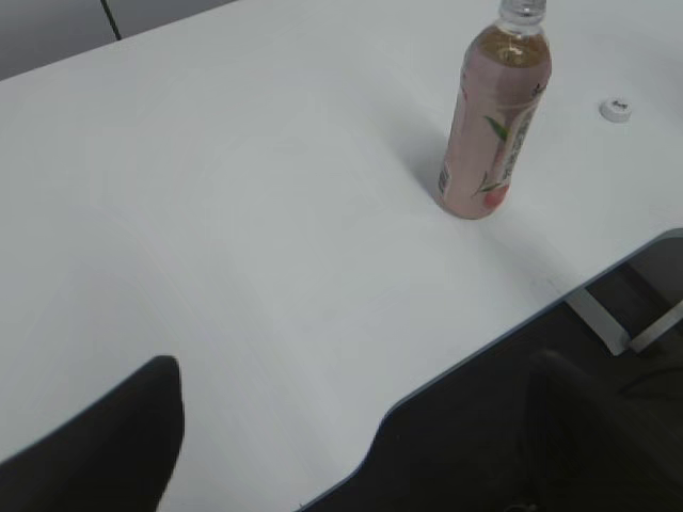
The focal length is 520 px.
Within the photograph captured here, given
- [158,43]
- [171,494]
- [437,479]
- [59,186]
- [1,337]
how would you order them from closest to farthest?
1. [171,494]
2. [1,337]
3. [59,186]
4. [158,43]
5. [437,479]

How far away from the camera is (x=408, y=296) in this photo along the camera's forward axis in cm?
43.3

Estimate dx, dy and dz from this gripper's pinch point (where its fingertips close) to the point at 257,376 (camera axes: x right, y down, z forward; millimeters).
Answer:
(-66, 68, 277)

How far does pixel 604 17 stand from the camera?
0.649 metres

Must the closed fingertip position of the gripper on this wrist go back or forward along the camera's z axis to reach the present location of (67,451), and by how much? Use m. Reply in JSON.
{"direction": "back", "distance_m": 0.039}

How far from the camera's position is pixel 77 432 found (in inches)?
3.39

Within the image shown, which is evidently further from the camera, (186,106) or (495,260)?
(186,106)

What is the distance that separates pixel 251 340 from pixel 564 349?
103.5 centimetres

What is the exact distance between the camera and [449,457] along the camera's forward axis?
1.110 m

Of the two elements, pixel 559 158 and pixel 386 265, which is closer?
pixel 386 265

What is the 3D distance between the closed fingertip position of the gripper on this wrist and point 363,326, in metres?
0.300

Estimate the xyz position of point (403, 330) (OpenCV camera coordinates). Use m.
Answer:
(0.049, 0.073, 0.416)

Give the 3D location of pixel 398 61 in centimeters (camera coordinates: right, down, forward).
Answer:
(6.6, -20.5, 60.9)

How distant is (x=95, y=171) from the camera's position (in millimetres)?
518

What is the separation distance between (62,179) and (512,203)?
0.429 m

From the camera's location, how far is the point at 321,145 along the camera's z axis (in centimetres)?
53.4

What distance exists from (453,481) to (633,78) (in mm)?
845

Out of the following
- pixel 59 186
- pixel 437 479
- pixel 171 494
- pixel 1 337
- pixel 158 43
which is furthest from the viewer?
pixel 437 479

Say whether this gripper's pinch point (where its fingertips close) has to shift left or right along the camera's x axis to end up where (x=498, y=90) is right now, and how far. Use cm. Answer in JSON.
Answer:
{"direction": "right", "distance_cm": 10.5}

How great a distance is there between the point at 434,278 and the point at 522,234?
93 millimetres

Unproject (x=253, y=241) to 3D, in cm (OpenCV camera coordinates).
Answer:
(-7.8, 0.3, 46.7)

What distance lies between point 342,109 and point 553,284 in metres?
0.280

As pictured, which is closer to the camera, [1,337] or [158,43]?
[1,337]

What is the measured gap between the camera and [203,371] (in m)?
0.400

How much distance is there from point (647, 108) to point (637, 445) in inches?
22.55

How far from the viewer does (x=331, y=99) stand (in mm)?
574

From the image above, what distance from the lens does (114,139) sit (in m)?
0.542
